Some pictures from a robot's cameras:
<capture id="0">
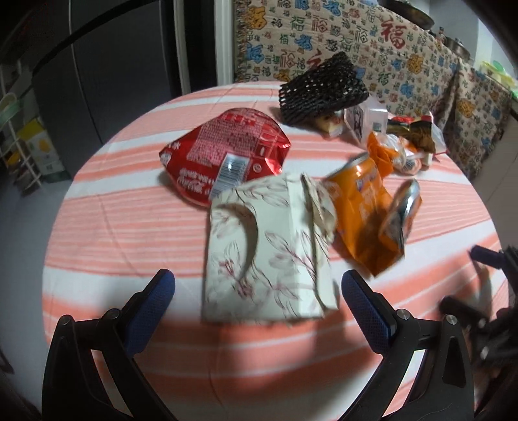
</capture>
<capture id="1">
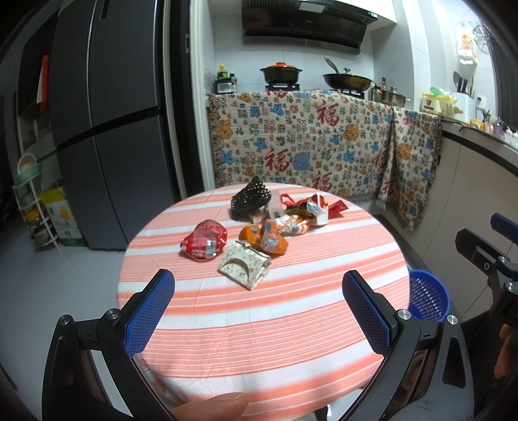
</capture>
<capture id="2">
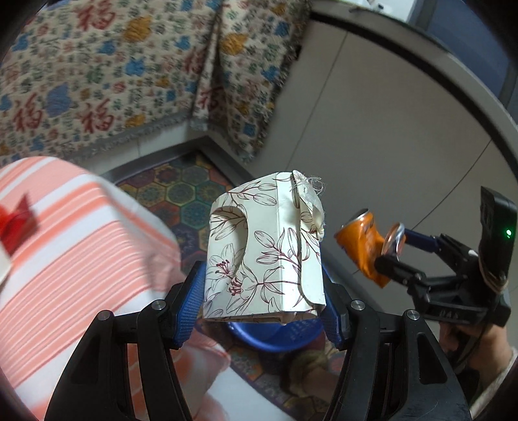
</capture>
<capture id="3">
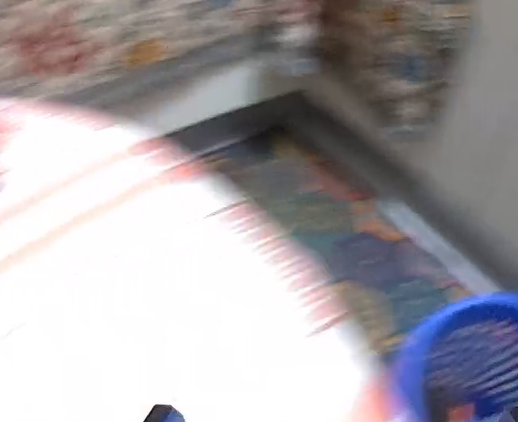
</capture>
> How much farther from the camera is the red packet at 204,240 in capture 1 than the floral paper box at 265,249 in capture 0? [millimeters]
301mm.
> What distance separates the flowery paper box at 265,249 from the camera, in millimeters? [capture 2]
92mm.
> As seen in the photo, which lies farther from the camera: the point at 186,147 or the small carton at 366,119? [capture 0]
The small carton at 366,119.
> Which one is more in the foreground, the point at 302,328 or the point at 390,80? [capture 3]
The point at 302,328.
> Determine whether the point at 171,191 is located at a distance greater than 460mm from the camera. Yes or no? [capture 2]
Yes.
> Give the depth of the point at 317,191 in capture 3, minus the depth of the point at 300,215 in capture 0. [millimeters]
871mm.
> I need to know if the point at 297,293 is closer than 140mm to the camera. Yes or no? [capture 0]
Yes.
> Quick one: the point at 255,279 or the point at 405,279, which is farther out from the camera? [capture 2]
The point at 405,279.
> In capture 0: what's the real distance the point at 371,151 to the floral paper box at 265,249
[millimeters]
160mm.
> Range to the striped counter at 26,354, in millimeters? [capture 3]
197mm.
